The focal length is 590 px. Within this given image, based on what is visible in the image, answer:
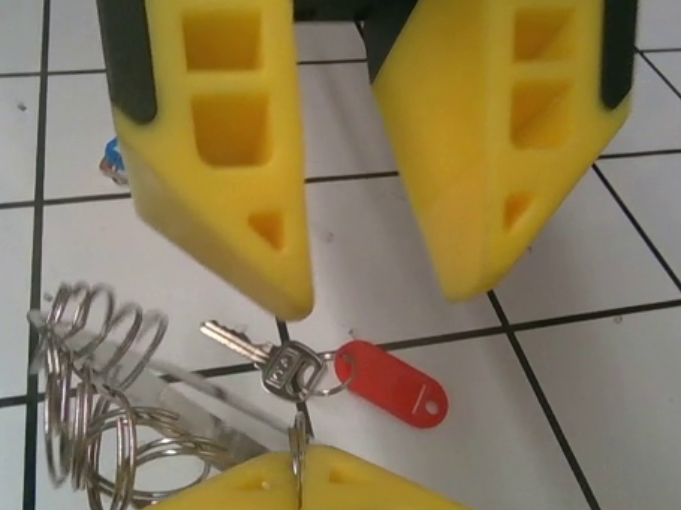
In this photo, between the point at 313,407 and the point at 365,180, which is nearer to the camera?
the point at 313,407

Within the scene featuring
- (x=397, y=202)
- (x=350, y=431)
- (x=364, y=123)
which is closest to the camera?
(x=350, y=431)

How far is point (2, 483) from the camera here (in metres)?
0.191

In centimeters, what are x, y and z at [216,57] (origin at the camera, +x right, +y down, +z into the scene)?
(-1.8, -2.9, 8.6)

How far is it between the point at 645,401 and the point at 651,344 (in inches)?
1.23

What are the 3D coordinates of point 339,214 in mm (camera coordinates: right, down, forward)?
(-1, -20, 295)

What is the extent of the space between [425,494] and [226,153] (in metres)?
0.057

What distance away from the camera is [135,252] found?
0.850 feet

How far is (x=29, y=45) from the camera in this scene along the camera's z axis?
0.334 m

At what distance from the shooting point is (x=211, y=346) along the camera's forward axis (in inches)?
9.36

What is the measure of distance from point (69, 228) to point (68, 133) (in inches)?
2.54

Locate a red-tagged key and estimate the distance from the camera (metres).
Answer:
(391, 383), 0.239 metres

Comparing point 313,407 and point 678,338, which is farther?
point 678,338

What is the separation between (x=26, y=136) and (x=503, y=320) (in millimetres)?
251

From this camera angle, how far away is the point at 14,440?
0.200 meters

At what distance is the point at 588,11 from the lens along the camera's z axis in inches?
3.70

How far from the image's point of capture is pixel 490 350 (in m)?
0.262

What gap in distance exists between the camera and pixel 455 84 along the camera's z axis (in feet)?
0.331
